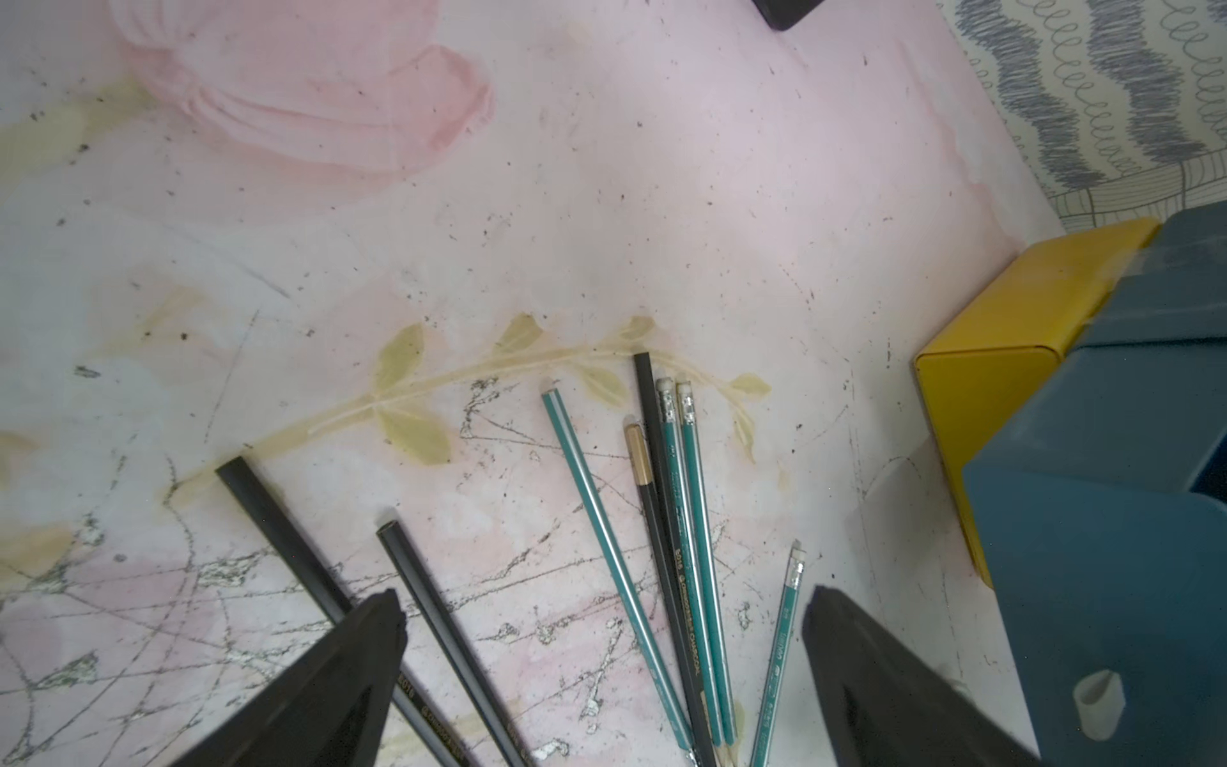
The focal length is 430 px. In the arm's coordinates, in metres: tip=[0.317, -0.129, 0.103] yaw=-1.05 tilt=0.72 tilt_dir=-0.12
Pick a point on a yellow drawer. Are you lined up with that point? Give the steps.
Yellow drawer: at (995, 318)
Spot straight below the gripper: (503, 527)
Offset right in the picture ≈ 0.312 m
Offset up in the picture ≈ 0.100 m
Picture right, in the arm's axes = (cos(yaw), sin(yaw)) = (cos(-1.05), sin(-1.05)) = (0.498, -0.867)
Picture up, in the arm's axes = (-sin(yaw), cos(yaw)) = (0.867, 0.498)
Move = offset right × picture right + offset up × picture up = 0.312 × (0.498, -0.867) + 0.100 × (0.867, 0.498) = (0.242, -0.221) m
Goal = tip + move = (0.317, -0.129) + (0.242, -0.221) = (0.559, -0.350) m
Length of the move = √(0.242² + (-0.221)²) = 0.328 m
Lined up (within 0.02 m)? 0.328 ≥ 0.02, so no
